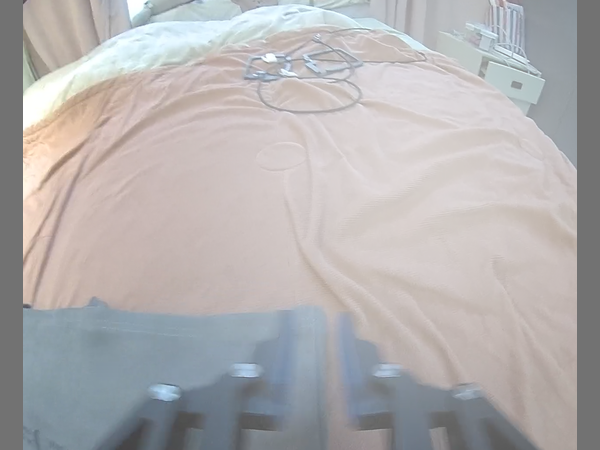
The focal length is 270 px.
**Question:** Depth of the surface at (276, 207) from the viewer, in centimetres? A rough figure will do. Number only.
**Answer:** 25

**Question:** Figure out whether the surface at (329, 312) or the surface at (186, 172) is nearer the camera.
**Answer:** surface at (329, 312)

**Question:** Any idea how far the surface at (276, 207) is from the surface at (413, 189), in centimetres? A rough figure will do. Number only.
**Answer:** 13

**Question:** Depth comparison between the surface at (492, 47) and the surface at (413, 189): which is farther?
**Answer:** surface at (492, 47)

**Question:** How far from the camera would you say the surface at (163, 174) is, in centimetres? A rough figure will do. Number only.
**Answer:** 29

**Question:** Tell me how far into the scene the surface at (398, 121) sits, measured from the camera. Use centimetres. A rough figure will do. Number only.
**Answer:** 33

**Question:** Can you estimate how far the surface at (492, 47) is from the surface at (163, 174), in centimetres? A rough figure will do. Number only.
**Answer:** 134

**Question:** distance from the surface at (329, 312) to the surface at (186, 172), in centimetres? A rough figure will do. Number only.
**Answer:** 22

